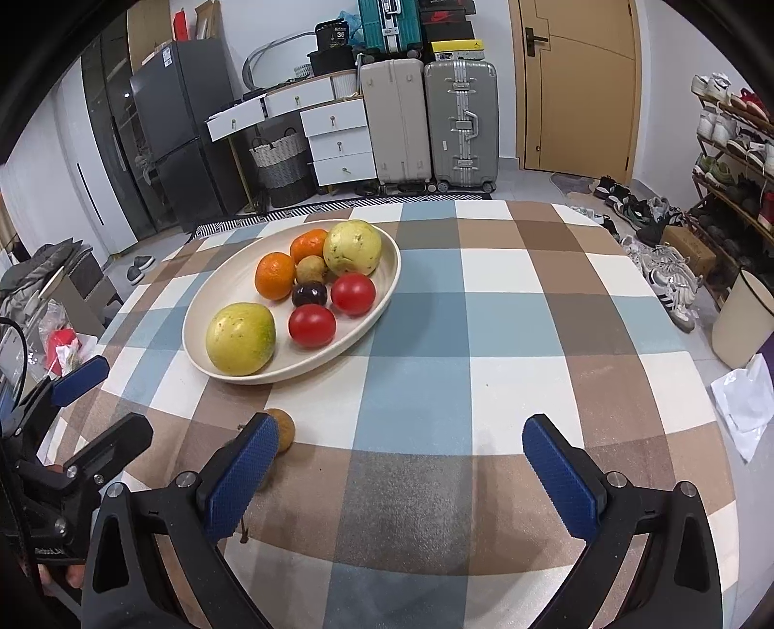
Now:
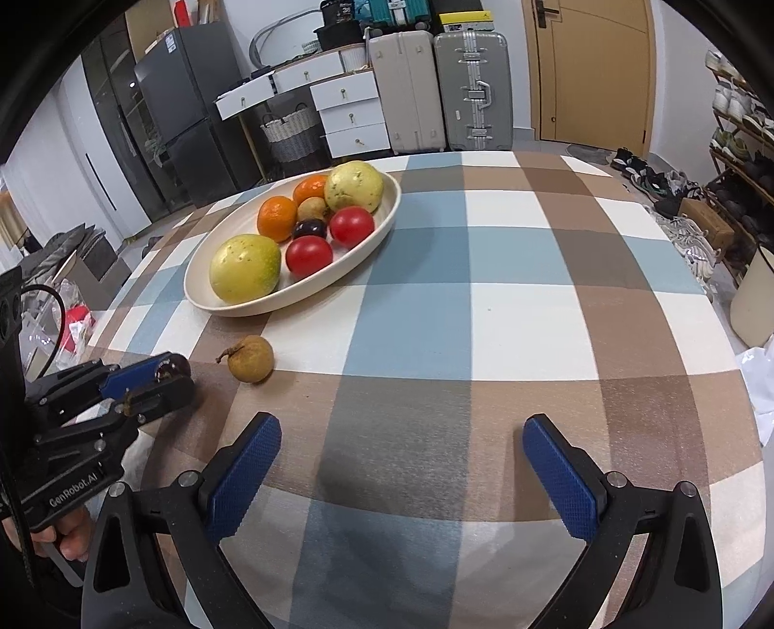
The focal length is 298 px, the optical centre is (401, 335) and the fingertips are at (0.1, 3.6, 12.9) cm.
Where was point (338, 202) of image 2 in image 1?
[338, 265]
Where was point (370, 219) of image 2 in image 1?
[371, 286]
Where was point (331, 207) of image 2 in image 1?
[330, 268]
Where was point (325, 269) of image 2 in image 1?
[330, 347]
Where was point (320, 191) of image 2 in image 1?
[319, 249]
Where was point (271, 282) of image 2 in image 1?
[266, 351]
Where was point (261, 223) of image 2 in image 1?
[260, 281]
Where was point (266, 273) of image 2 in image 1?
[260, 345]
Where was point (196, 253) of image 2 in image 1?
[191, 301]
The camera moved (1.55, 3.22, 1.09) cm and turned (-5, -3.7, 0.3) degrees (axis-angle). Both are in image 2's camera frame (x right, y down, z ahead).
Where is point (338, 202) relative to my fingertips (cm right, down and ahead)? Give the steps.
Match in image 1: (338, 265)
Lens distortion: too large to triangulate
Depth ≈ 23.5 cm
Right of the camera ≈ -5.4 cm
Down from the camera ≈ -11.4 cm
Offset = (right, down, depth) - fingertips = (-5.4, -11.4, 23.5) - (0.1, 3.6, 12.9) = (-5.5, -15.0, 10.6) cm
Between the fingers? no
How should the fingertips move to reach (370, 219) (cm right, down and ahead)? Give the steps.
Match in image 1: (371, 286)
Lens distortion: too large to triangulate
Depth ≈ 21.9 cm
Right of the camera ≈ -2.4 cm
Down from the camera ≈ -9.0 cm
Offset = (right, down, depth) - fingertips = (-2.4, -9.0, 21.9) - (0.1, 3.6, 12.9) = (-2.5, -12.6, 9.0) cm
Between the fingers? no
